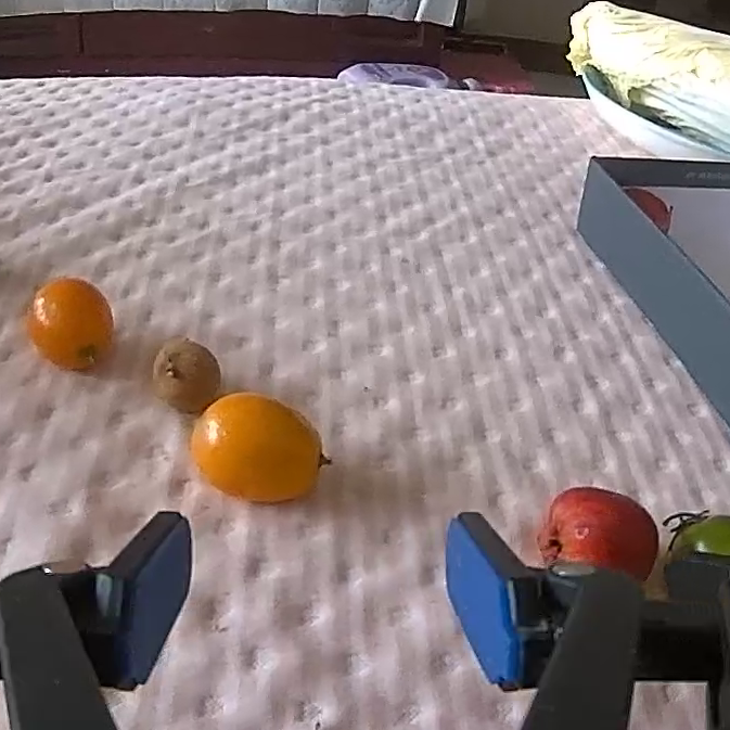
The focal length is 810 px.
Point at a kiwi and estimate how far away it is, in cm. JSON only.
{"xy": [187, 373], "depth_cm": 26.6}
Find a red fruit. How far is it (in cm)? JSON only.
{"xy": [590, 525], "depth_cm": 21.0}
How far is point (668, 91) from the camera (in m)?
0.501
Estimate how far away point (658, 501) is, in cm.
25.5
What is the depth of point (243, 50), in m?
1.732
